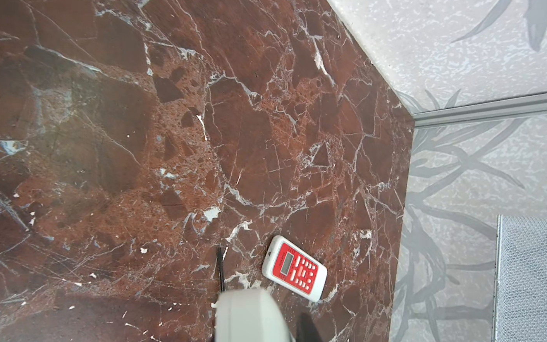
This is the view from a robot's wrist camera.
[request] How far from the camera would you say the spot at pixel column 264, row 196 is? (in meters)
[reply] 0.352
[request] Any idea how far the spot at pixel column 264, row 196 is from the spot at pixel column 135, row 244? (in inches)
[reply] 6.5
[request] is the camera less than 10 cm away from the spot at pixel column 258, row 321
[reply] Yes.
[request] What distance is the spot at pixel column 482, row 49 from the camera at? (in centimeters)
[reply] 53.0
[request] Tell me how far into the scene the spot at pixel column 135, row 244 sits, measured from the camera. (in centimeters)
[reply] 24.0
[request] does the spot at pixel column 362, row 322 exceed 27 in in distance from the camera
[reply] No.
